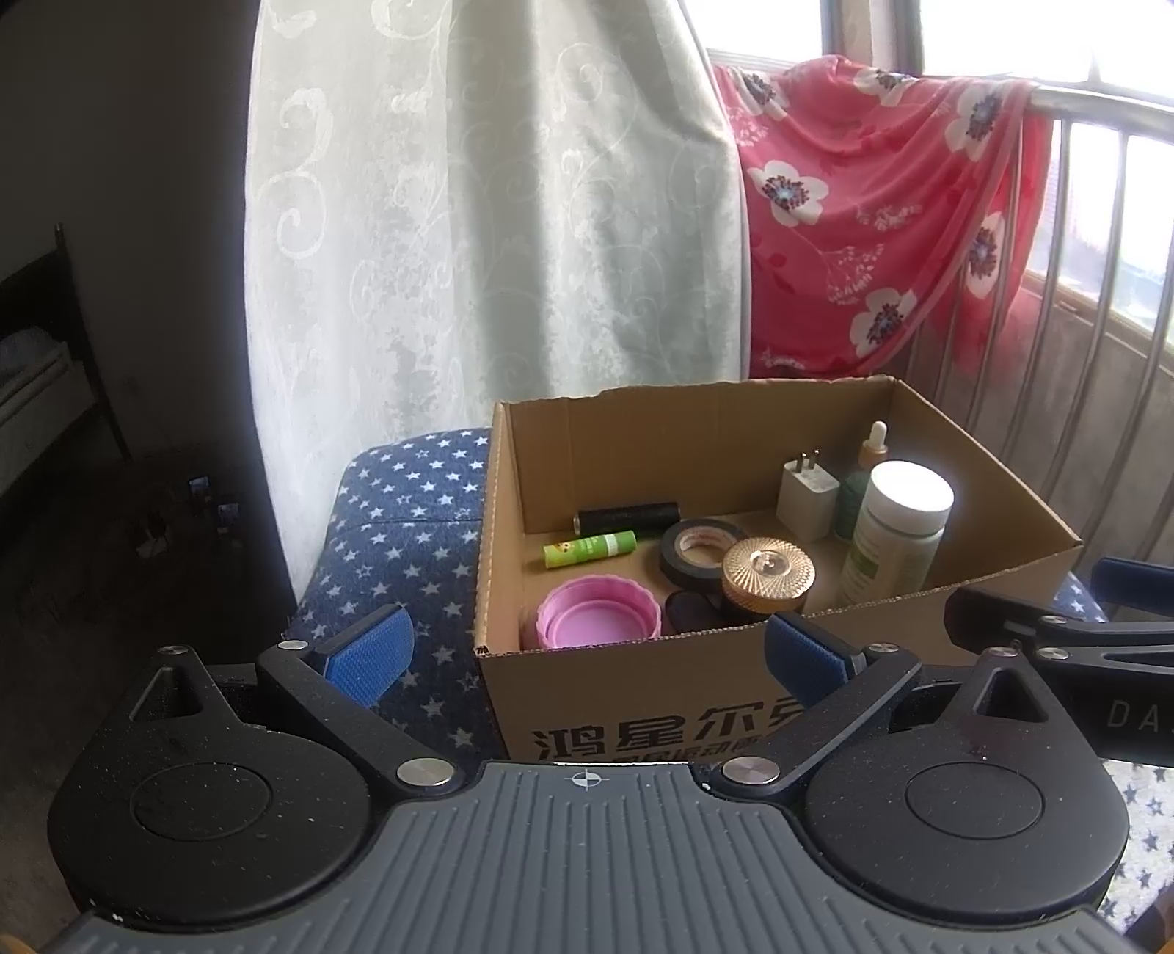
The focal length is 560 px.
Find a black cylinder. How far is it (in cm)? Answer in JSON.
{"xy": [628, 518], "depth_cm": 40.6}
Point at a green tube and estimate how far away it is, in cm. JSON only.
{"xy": [589, 547], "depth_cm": 38.9}
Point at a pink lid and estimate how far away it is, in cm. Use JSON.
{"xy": [599, 621], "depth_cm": 34.1}
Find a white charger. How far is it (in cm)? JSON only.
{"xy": [808, 496], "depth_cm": 38.2}
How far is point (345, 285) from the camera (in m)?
0.452
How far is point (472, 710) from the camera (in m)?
0.296
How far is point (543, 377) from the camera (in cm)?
100.9
